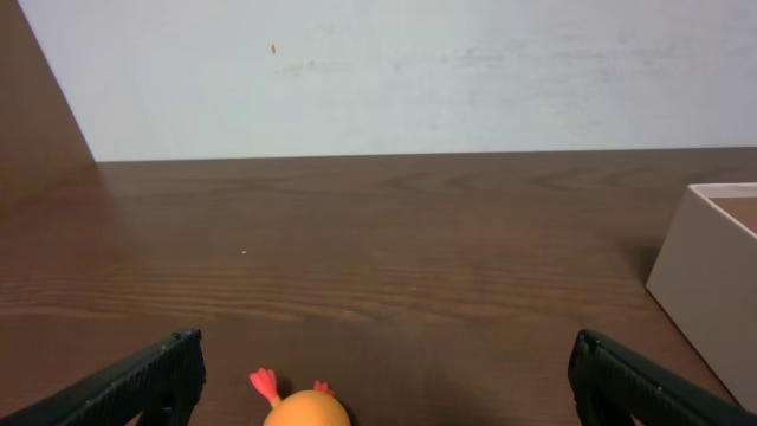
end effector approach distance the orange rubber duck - 7 centimetres
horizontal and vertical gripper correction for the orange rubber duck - 4 centimetres to the left, 12 centimetres down
